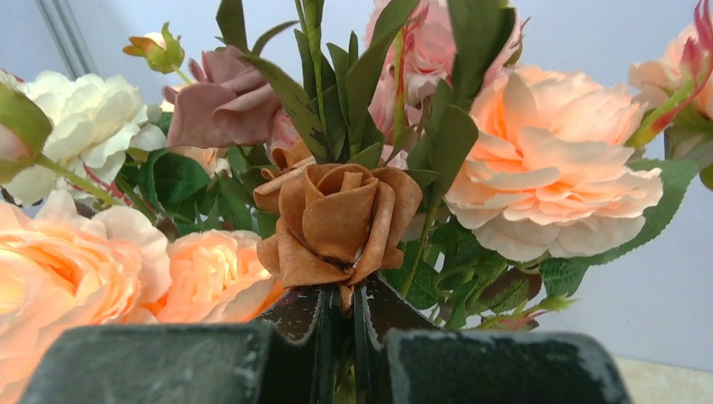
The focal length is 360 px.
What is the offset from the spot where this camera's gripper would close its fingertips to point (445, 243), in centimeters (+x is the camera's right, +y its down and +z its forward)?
(4.5, -0.2, 2.0)

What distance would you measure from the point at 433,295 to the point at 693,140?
0.118 m

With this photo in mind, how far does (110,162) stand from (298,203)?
0.386 feet

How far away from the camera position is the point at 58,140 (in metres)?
0.152

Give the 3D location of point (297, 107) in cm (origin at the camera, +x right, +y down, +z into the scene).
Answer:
(-1.8, -3.0, 11.2)

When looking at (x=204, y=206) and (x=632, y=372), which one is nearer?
(x=204, y=206)

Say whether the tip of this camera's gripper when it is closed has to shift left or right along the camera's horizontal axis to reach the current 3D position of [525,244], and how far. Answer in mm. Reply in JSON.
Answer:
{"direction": "right", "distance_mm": 65}

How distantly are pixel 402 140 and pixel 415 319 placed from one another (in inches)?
2.98

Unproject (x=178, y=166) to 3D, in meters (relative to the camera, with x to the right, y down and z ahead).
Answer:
(-0.098, -0.021, 0.199)

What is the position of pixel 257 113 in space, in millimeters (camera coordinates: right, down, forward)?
(-42, -38, 153)

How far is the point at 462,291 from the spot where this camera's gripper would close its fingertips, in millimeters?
66

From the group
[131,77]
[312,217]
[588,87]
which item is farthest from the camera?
[131,77]

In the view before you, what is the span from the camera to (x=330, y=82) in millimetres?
116

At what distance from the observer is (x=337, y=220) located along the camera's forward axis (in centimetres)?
10.0

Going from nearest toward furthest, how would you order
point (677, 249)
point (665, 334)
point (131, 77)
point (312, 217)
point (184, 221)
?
1. point (312, 217)
2. point (184, 221)
3. point (677, 249)
4. point (665, 334)
5. point (131, 77)

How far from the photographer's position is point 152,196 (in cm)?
19.5

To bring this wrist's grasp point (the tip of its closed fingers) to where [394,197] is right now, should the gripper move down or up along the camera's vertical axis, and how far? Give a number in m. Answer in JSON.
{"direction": "up", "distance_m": 0.023}

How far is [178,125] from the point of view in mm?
145

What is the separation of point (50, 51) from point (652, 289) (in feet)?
3.175

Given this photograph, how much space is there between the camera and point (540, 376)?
0.100 ft

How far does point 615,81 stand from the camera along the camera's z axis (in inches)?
14.79

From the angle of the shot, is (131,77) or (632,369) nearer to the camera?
(632,369)

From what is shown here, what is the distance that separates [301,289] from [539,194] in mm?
84

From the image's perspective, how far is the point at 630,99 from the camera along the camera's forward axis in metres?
0.120

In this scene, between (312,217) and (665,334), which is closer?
(312,217)

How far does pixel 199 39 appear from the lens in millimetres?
542

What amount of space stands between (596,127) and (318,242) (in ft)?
0.317
